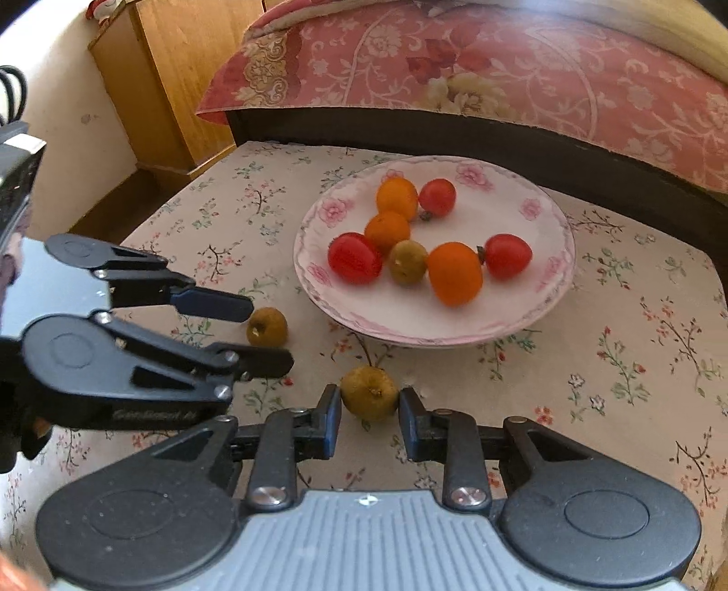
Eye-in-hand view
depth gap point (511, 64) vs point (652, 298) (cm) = 4.3
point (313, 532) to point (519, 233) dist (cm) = 22.9
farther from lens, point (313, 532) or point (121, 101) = point (121, 101)
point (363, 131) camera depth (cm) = 34.3
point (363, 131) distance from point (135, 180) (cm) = 103.6
